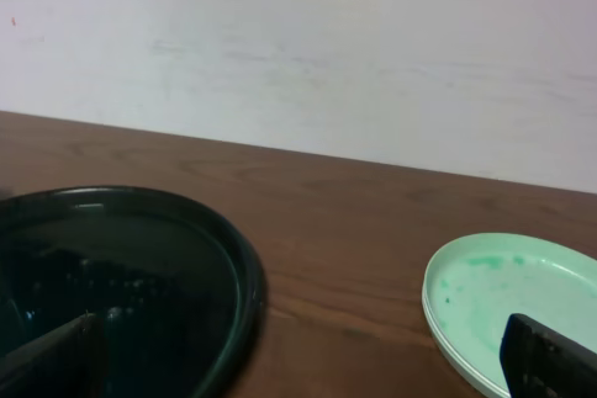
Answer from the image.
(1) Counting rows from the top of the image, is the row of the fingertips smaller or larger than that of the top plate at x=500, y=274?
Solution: Larger.
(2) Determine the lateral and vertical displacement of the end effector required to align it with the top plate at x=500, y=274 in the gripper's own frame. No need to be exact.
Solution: 7 inches to the right, 5 inches down.
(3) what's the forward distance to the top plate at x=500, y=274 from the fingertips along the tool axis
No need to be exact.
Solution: 9 inches.
